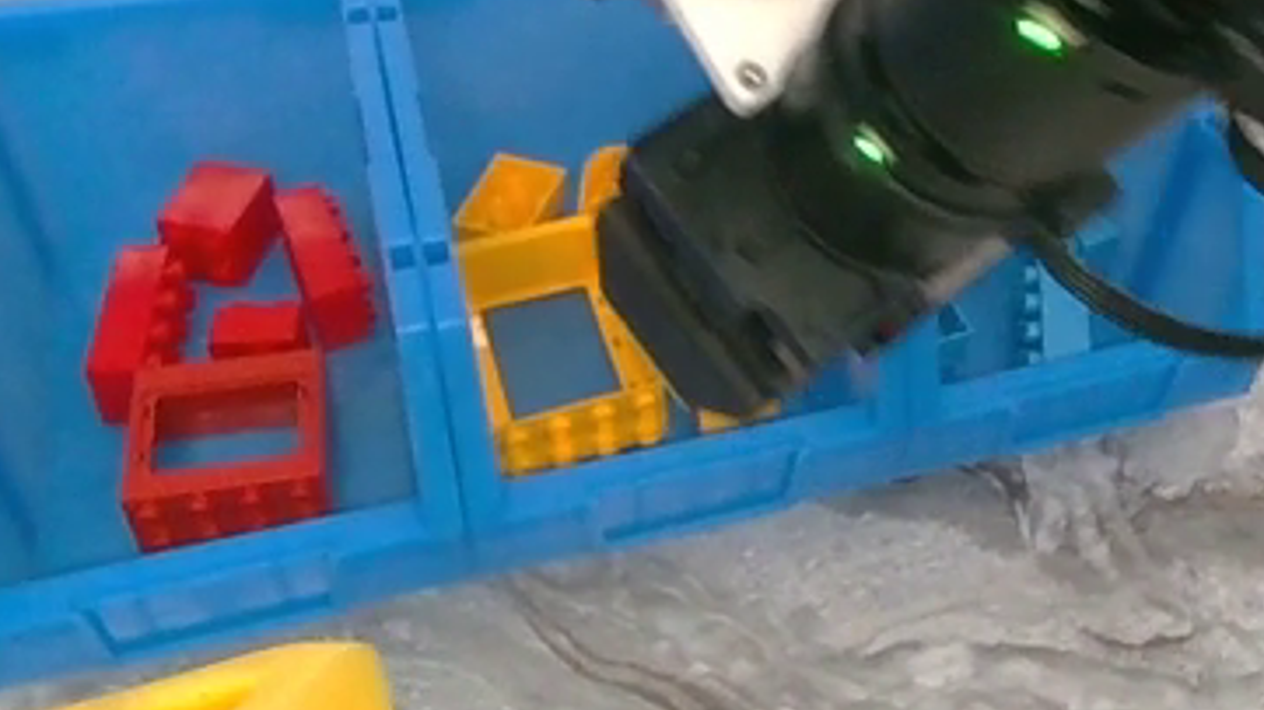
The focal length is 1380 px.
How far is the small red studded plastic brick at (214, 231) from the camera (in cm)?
54.0
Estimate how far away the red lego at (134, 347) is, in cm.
52.7
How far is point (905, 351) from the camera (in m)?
0.473
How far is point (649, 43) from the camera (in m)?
0.606
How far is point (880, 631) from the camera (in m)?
0.481
